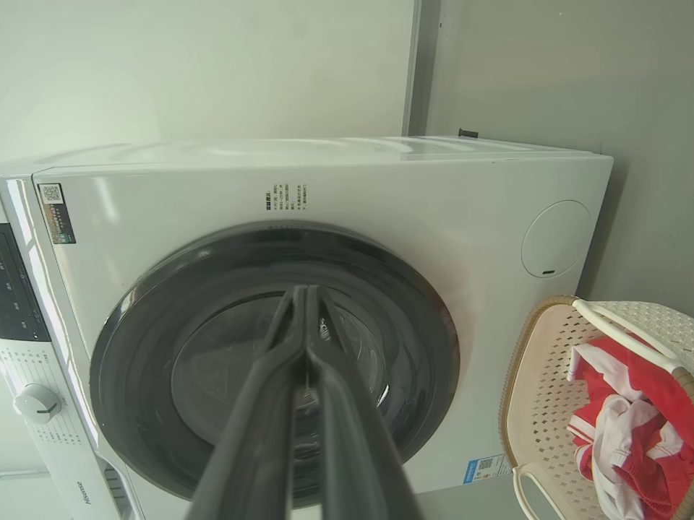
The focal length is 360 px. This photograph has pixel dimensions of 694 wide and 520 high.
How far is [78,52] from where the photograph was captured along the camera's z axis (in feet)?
2.67

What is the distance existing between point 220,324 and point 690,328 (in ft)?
1.78

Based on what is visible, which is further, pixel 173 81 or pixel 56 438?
pixel 173 81

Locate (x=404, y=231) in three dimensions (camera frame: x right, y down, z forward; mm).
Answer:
(73, -37, 468)

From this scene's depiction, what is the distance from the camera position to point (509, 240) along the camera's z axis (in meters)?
0.50

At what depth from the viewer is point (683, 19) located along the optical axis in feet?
1.39

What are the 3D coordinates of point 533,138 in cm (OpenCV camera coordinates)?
(33.5, -21.9, 67.4)

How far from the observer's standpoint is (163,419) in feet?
1.56

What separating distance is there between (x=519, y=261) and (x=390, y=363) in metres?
0.23

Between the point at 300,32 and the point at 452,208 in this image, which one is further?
the point at 300,32

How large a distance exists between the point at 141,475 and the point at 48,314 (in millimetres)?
269

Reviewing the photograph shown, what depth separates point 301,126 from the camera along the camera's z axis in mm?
983

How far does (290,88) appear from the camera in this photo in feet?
3.10

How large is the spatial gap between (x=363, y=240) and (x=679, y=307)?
383 mm

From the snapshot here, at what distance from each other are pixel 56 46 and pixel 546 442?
50.78 inches

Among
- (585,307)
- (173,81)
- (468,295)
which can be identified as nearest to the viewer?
(585,307)

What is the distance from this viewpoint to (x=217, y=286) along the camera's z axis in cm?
42.8

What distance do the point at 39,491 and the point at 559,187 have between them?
1.89 meters

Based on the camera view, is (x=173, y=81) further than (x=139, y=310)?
Yes

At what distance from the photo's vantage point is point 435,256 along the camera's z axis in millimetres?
487

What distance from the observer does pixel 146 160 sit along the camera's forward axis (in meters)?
0.44

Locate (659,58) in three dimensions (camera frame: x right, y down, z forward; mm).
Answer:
(380, -245, 455)

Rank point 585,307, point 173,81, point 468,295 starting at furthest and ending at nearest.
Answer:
1. point 173,81
2. point 468,295
3. point 585,307
